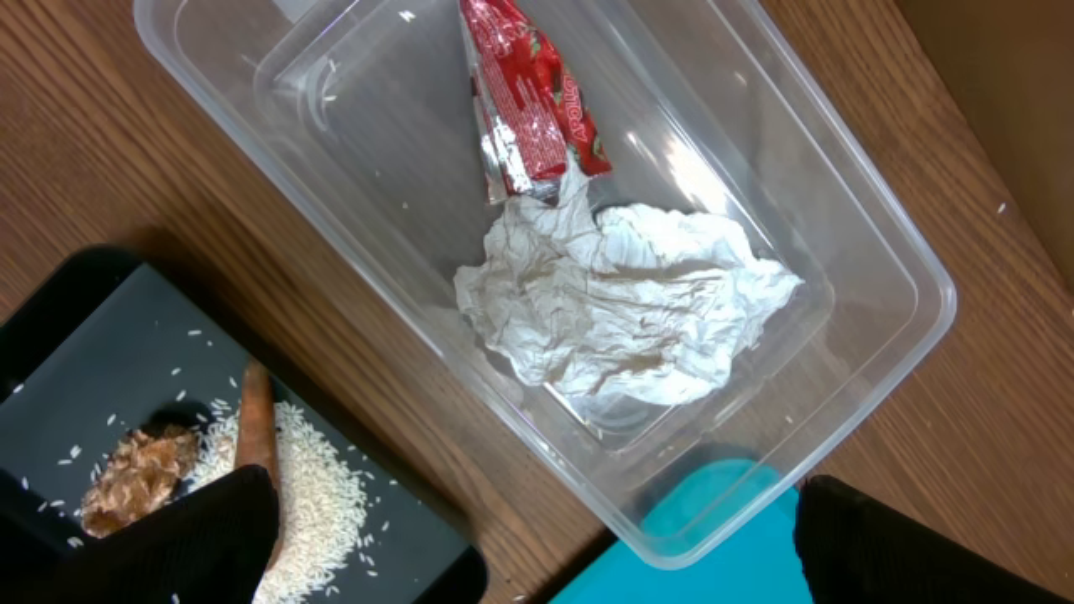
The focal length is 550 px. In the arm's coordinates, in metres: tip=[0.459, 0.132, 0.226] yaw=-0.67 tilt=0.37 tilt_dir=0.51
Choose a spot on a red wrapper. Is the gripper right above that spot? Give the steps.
Red wrapper: at (534, 119)
Going straight down, the gripper lands at: (484, 328)
Offset right in the picture ≈ 0.025 m
Offset up in the picture ≈ 0.105 m
Picture right, in the arm's axes = (cos(yaw), sin(yaw)) = (cos(-0.67), sin(-0.67)) = (0.784, -0.621)
Picture up, in the arm's axes = (-sin(yaw), cos(yaw)) = (0.621, 0.784)
Move = offset right × picture right + offset up × picture up = 0.025 × (0.784, -0.621) + 0.105 × (0.621, 0.784) = (0.085, 0.067) m
Target = tip + move = (0.459, 0.132) + (0.085, 0.067) = (0.544, 0.199) m
Length of the move = √(0.085² + 0.067²) = 0.108 m
Lined up (within 0.02 m)? 0.108 ≥ 0.02, so no
